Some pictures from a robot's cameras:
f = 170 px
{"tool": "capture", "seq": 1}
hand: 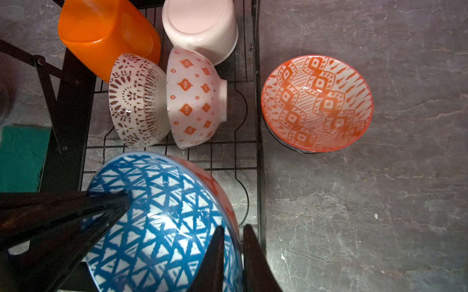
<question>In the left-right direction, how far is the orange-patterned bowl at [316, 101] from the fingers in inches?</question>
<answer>4.8 inches right</answer>
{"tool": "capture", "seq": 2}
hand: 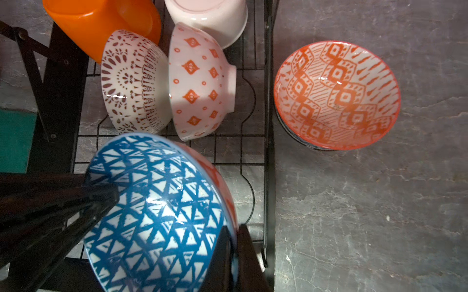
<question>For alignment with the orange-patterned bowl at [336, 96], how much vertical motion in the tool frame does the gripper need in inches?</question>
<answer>1.7 inches up</answer>
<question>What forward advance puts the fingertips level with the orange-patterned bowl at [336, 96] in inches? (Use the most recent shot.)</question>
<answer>5.7 inches</answer>
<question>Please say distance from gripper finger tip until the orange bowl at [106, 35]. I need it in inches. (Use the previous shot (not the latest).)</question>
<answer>9.9 inches</answer>
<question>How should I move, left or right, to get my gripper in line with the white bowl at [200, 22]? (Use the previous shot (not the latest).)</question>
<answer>left</answer>
